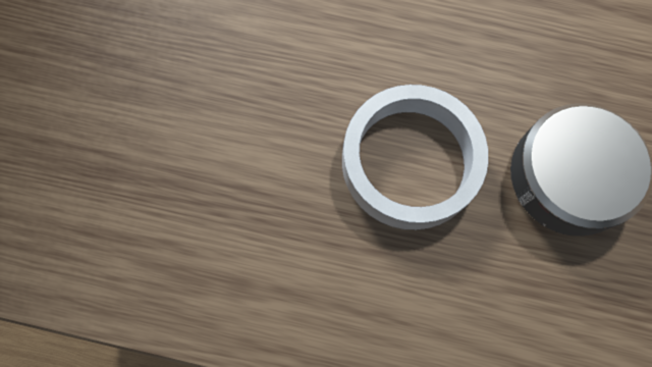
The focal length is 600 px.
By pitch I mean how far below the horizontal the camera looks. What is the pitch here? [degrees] 74
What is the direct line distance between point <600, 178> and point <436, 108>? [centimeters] 11.5
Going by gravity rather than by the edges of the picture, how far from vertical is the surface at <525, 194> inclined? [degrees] 0
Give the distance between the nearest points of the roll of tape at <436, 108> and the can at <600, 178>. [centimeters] 2.1
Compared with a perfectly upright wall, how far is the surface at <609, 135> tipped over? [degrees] 90
